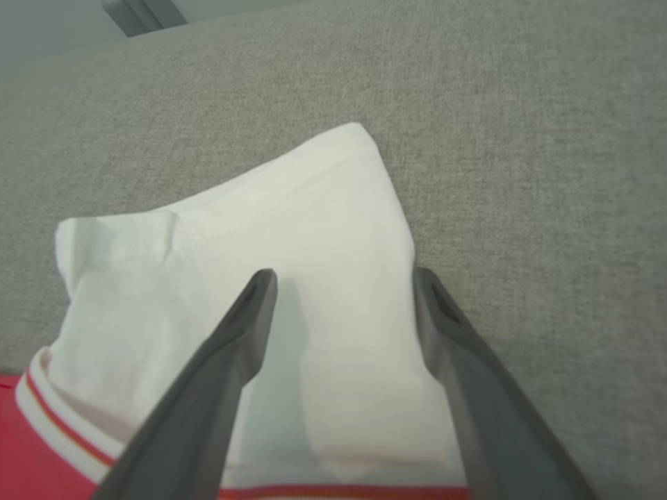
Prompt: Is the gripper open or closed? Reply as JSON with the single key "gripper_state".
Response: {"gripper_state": "open"}

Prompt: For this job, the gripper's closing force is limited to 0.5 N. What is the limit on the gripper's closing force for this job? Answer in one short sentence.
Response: The closing force is limited to 0.5 N.

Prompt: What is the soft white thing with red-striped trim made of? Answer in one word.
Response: Fabric

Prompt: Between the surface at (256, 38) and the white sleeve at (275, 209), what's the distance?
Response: I'd say 0.094 meters.

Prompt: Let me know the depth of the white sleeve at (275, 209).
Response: Maybe 0.117 meters.

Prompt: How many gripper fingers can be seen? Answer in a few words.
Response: Two gripper fingers.

